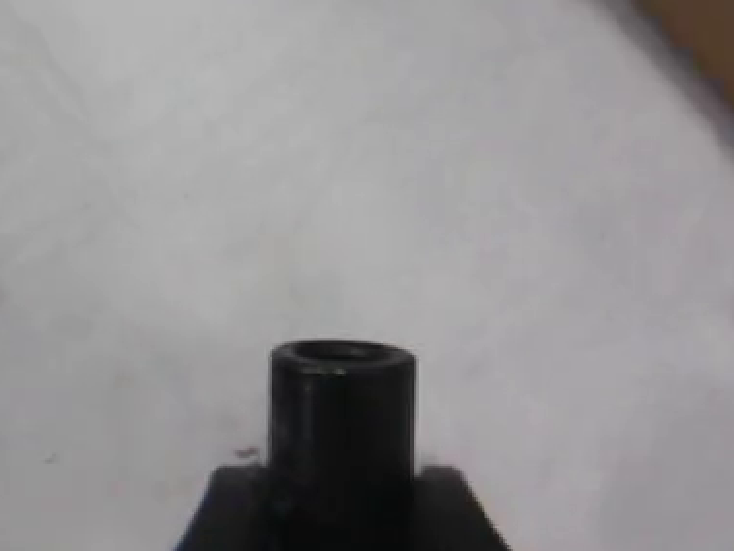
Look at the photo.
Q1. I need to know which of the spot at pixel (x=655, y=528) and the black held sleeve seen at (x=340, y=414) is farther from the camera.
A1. Farther: the spot at pixel (x=655, y=528)

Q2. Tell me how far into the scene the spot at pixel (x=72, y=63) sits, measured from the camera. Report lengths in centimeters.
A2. Roughly 28.8 centimeters.

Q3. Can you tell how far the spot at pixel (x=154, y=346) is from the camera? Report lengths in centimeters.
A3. It's 27.0 centimeters away.

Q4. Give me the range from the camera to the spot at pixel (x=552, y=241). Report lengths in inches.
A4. It's roughly 10.5 inches from the lens.

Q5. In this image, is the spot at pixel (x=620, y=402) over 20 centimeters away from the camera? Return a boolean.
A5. true

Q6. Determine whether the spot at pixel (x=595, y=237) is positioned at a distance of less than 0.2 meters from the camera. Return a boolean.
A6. false

